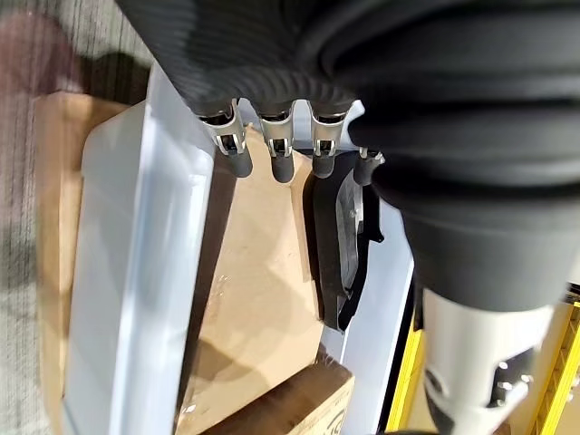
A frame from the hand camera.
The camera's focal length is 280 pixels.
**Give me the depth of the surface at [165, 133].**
11.3 centimeters

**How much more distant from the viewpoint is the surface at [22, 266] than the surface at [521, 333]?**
43.6 centimeters

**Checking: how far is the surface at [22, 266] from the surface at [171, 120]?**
57.6 centimeters

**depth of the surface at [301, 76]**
7.2 centimeters

